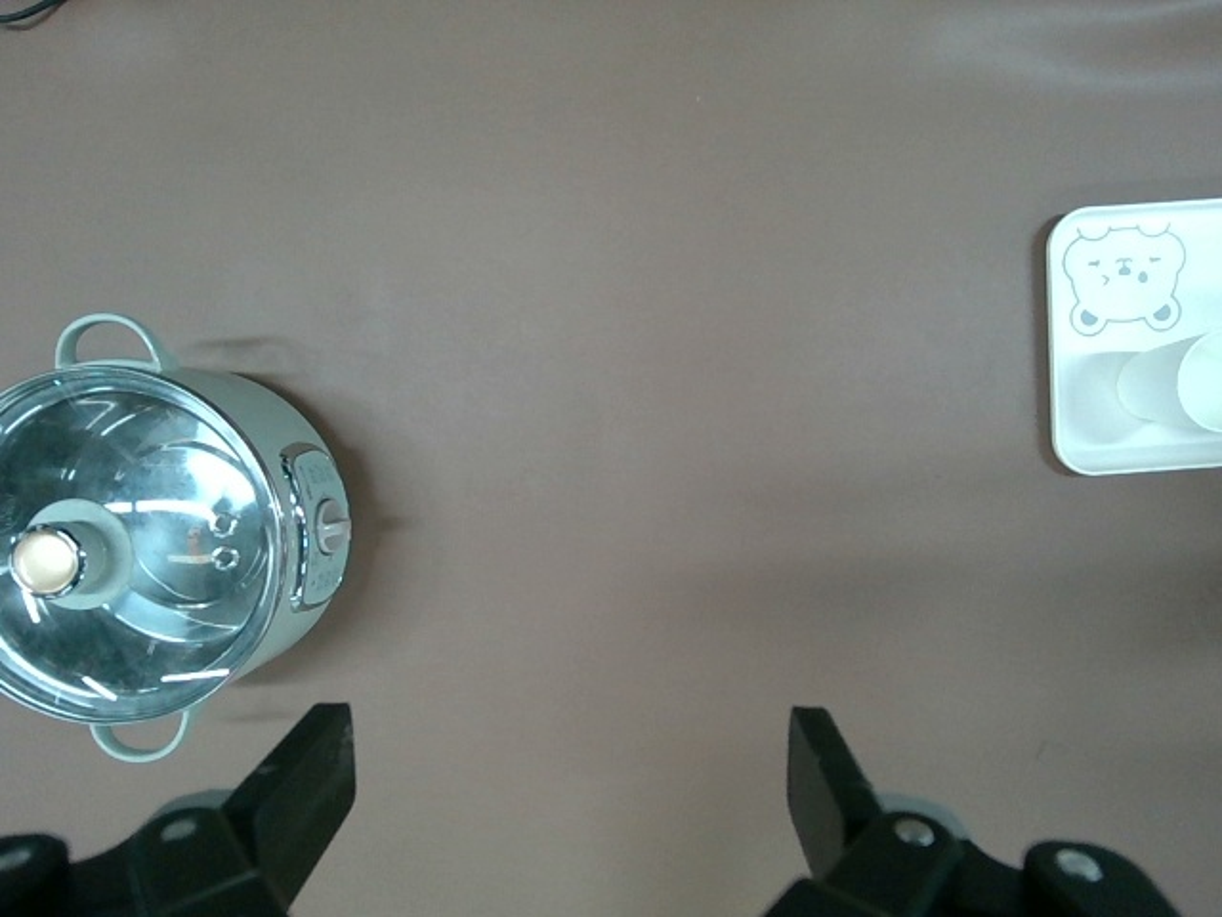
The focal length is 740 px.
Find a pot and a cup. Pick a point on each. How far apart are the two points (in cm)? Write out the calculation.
Pot: at (176, 526), depth: about 55.8 cm
Cup: at (1169, 383), depth: about 55.8 cm
Difference in the image plane: about 76.3 cm
Depth difference = 55.8 - 55.8 = 0.0 cm
Straight-line distance = sqrt(difference in the image plane^2 + depth difference^2) = sqrt(76.3^2 + 0.0^2) = 76.3 cm
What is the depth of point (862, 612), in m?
0.635
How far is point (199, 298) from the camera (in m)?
0.616
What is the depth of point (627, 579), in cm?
63.3
